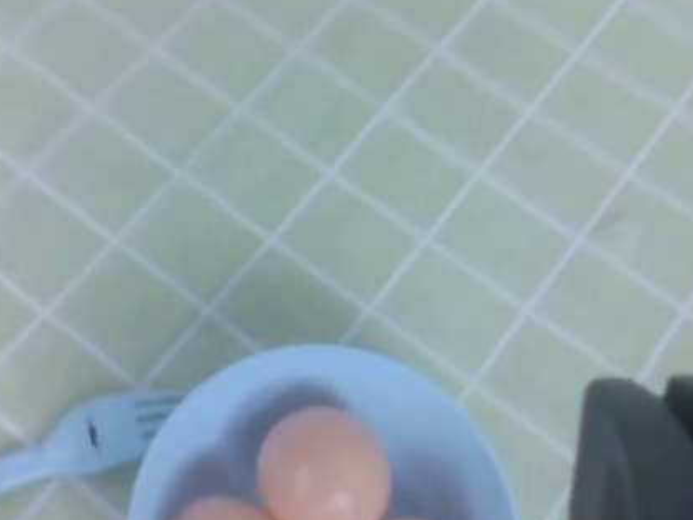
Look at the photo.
Question: How far from the camera would you say the spot at pixel (463, 77) is? (in centimetres) A rough figure will do. Format: JSON
Answer: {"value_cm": 46}

Question: Does the camera see the spot at pixel (643, 427) from a shorter distance than the spot at pixel (237, 307)? Format: JSON
Answer: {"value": true}

Question: Does the bowl at (450, 424) lie farther from the camera than the spot at pixel (455, 82)? Format: JSON
Answer: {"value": false}

Question: distance camera the spot at pixel (487, 189)
(in centimetres) A rough figure will do. Format: JSON
Answer: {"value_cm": 43}

Question: how far away is the spot at pixel (305, 147) from the camera in this shot
(in centimetres) A rough figure will do. Format: JSON
Answer: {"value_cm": 43}

Question: How distant is the spot at pixel (643, 427) from the bowl at (450, 424)? (in centimetres) A rough figure will do. Format: JSON
Answer: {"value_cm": 24}

Question: How far does the camera sit from the spot at pixel (687, 82)? (in centimetres) A rough figure will do. Format: JSON
Answer: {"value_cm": 47}

